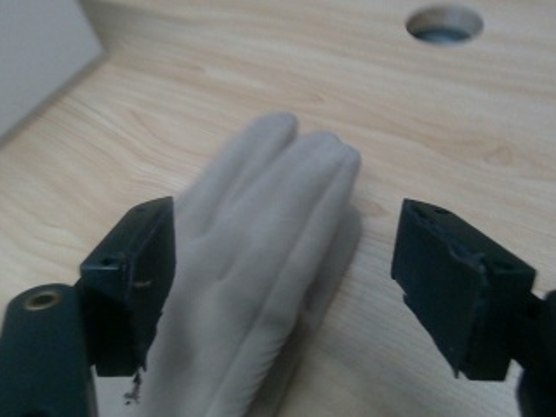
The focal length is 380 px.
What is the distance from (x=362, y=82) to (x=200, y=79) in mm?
116

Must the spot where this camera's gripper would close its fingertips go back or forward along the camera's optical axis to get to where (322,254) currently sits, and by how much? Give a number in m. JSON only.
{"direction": "forward", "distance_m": 0.042}

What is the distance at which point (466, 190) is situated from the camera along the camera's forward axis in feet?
0.648

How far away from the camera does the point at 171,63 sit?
0.293m

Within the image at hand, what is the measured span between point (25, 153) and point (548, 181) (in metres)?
0.319

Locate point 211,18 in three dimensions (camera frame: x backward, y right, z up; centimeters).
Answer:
(-32.4, -5.9, 16.6)

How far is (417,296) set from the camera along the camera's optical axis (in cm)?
9.3

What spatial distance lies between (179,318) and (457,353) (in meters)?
0.090

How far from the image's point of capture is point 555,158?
0.202 metres

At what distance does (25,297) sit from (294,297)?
0.095 meters

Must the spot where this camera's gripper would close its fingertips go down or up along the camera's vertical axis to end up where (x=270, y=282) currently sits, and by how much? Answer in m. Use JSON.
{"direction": "down", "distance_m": 0.021}

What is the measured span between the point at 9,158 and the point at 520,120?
1.074ft

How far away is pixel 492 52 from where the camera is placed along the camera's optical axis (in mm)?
253

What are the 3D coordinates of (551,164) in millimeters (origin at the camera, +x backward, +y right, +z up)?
(-200, 137, 22)

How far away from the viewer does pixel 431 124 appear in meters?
0.225

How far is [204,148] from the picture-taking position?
9.30 inches

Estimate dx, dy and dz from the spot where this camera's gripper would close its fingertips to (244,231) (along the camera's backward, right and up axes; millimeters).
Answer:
(-43, -14, -3)

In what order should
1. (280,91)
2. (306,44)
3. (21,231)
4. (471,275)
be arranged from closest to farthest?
(471,275) → (21,231) → (280,91) → (306,44)

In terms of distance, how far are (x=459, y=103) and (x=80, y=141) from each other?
247mm

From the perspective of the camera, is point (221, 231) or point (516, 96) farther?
point (516, 96)

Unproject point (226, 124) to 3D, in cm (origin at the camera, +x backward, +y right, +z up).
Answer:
(-24.7, -3.4, 5.5)

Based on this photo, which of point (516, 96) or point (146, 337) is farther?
point (516, 96)

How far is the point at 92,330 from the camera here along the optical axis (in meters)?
0.071

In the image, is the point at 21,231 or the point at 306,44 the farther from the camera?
the point at 306,44

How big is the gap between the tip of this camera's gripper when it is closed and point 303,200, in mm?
49

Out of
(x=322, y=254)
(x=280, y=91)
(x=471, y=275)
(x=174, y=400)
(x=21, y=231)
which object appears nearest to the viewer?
(x=471, y=275)

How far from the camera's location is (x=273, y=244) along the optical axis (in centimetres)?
15.0
